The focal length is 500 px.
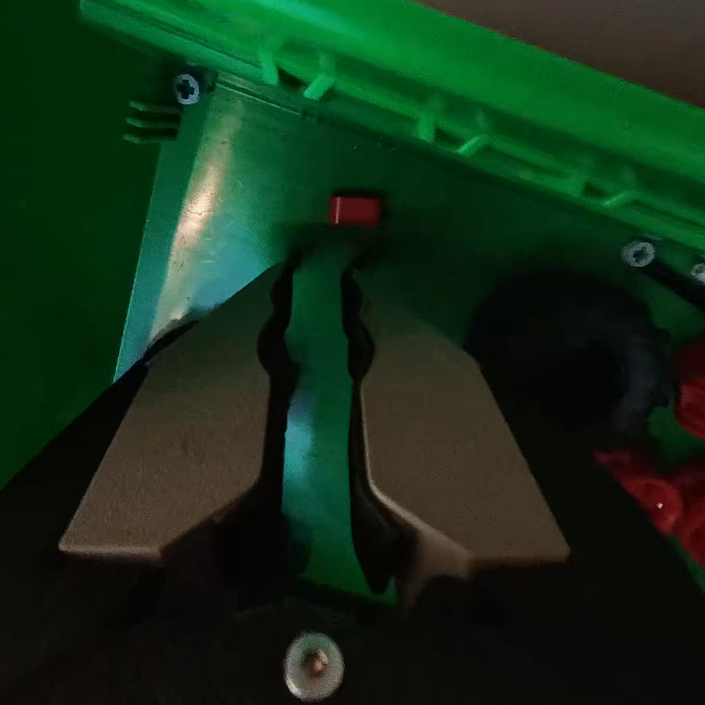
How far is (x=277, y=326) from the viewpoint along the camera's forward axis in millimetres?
107

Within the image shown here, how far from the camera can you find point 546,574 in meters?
0.066

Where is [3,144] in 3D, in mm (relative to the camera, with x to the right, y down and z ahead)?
(-59, -35, 77)

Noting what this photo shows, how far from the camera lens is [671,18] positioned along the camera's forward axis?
129mm

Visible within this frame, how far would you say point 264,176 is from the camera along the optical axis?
0.460 feet

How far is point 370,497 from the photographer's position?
0.240ft

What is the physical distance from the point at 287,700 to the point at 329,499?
0.147 m

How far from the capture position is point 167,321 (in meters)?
0.160

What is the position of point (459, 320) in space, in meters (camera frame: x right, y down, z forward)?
(0.033, -0.011, 0.163)

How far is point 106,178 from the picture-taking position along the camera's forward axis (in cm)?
11.3

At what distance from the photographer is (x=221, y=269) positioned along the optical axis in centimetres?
15.3

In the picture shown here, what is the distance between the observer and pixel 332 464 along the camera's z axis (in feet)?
0.614

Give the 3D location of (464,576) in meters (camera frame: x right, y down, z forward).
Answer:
(0.013, 0.027, 0.066)
